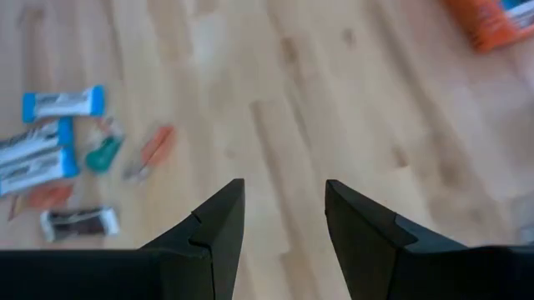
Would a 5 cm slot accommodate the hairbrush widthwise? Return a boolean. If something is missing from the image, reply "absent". absent
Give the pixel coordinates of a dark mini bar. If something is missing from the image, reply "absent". x=79, y=223
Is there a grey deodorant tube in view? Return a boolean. False
